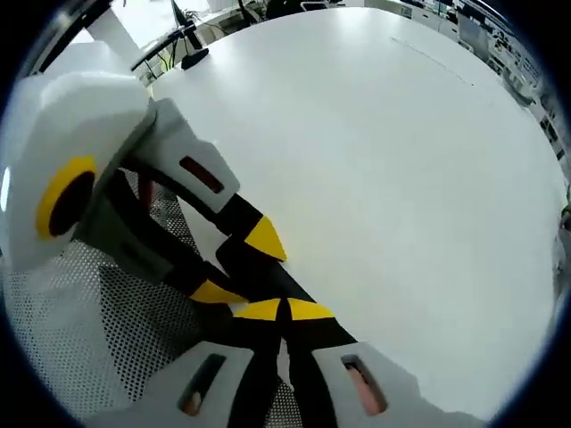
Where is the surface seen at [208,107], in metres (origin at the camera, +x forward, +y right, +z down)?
(0.244, -0.119, -0.167)

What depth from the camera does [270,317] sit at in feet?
0.274

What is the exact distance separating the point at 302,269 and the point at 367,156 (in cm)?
12.3

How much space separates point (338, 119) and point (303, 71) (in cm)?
12.8

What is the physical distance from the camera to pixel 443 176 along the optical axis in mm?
141

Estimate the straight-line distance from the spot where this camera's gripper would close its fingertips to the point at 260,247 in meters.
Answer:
0.043

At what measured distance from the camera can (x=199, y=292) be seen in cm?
11.1

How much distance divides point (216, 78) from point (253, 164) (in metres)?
0.254

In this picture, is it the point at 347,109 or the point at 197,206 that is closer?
the point at 197,206

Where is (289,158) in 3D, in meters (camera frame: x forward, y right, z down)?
(0.182, 0.005, -0.055)

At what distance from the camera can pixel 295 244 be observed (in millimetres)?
154

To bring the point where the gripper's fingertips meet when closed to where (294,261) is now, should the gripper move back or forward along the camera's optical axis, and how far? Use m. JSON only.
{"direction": "forward", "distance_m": 0.023}

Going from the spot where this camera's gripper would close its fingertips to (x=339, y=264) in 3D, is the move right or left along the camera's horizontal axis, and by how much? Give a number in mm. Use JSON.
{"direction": "right", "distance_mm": 33}

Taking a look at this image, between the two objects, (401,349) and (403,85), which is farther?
(403,85)

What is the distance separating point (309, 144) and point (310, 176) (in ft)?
0.127

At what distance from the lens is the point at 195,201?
0.307ft

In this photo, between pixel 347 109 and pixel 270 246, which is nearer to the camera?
pixel 270 246

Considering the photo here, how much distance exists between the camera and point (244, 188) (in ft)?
0.594

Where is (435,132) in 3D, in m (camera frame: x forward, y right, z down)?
(0.158, 0.186, -0.100)

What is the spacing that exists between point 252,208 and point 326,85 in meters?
0.214

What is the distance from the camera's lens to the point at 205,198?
94mm

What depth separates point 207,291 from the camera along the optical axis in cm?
11.3

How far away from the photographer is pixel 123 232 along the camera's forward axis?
0.223 feet

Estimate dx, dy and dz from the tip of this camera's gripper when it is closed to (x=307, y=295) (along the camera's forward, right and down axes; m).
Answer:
(0.000, 0.006, 0.005)

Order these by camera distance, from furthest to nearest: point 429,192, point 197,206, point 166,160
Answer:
point 429,192 → point 197,206 → point 166,160

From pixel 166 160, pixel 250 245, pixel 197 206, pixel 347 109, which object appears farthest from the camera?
pixel 347 109
